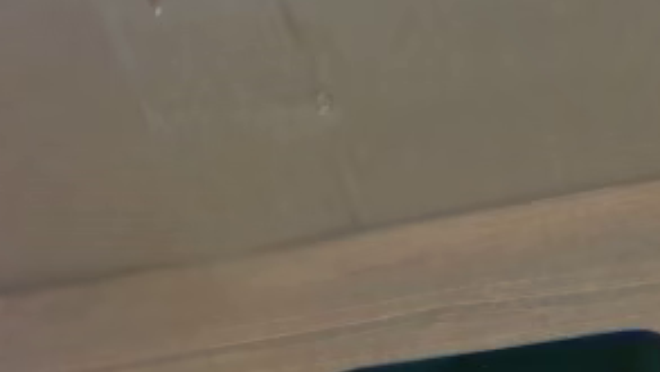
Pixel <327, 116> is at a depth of 62.4 cm.
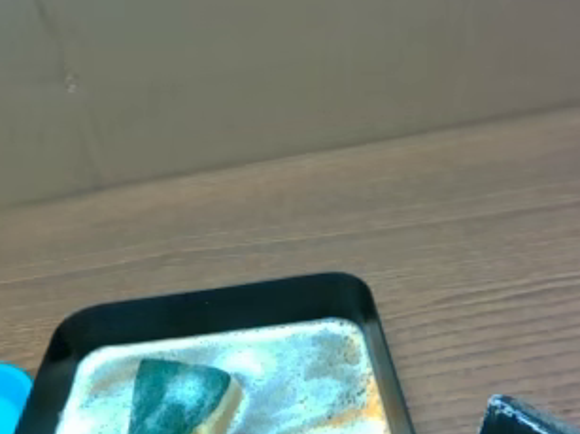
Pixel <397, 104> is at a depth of 60.8 cm.
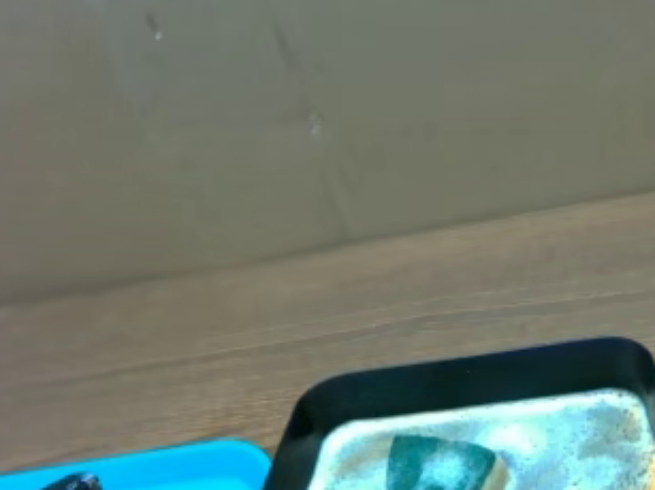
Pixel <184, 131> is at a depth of 64.7 cm.
